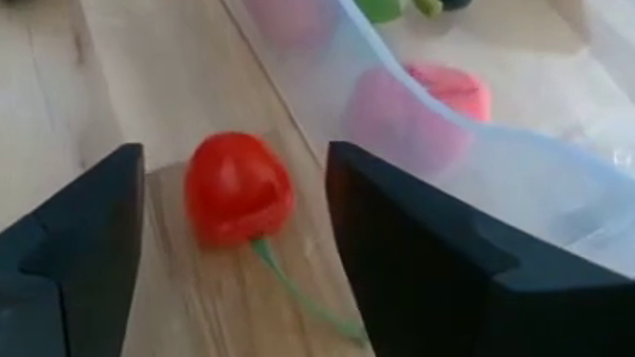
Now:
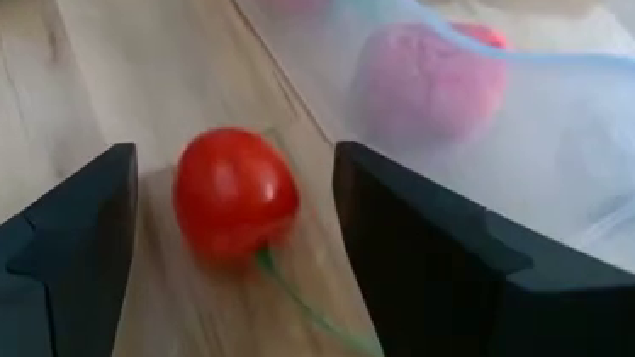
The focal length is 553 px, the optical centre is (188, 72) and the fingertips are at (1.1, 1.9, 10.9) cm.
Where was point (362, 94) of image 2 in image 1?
[354, 117]
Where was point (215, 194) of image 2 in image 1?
[220, 189]
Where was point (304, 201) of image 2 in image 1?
[297, 198]
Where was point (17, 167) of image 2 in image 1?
[44, 156]
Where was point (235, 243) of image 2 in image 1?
[236, 233]
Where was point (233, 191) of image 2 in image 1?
[235, 187]
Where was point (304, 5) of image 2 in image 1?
[302, 42]
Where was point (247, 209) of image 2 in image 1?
[247, 203]
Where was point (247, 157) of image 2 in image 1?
[248, 158]
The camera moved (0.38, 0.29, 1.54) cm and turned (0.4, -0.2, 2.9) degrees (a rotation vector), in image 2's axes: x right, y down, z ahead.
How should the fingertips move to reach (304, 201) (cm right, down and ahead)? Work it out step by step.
Match in image 1: (297, 198)
Lens distortion: small
With the camera's turn undone = (297, 198) rotated by (-0.4, 0.2, -2.9) degrees = (306, 196)
Disparity in y = 196 - 201 = -5 px, too small to triangulate
Depth by eye ≈ 11.9 cm
Right of the camera = (x - centre x) * depth / focal length = (304 - 188) * 11.9 / 553 = 2.5 cm
Down from the camera = (y - centre y) * depth / focal length = (201 - 72) * 11.9 / 553 = 2.8 cm
Offset = (right, down, depth) - fingertips = (2.5, 2.8, 11.9) - (1.1, 1.9, 10.9) = (1.4, 0.9, 1.0) cm
Would the fingertips close on that exact spot? maybe
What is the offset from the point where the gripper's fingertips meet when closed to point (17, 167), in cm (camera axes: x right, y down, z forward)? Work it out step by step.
Match in image 1: (44, 156)
Lens distortion: small
With the camera's turn undone = (44, 156) rotated by (-0.4, 0.2, -2.9) degrees = (50, 167)
Disparity in x = 50 - 17 = 33 px
Pixels from centre = 50 - 188 = -138 px
Depth = (focal length * move right - pixels from centre * move ahead) / disparity = (553 * 0.38 - (-138) * 1.54) / 33 = (210.14 - (-212.52)) / 33 = 422.66 / 33 = 12.8 cm
Right of the camera = (x - centre x) * depth / focal length = (17 - 188) * 12.8 / 553 = -4.0 cm
Down from the camera = (y - centre y) * depth / focal length = (167 - 72) * 12.8 / 553 = 2.2 cm
Offset = (right, down, depth) - fingertips = (-4.0, 2.2, 12.8) - (1.1, 1.9, 10.9) = (-5.1, 0.3, 1.9) cm
Would the fingertips close on that exact spot? no
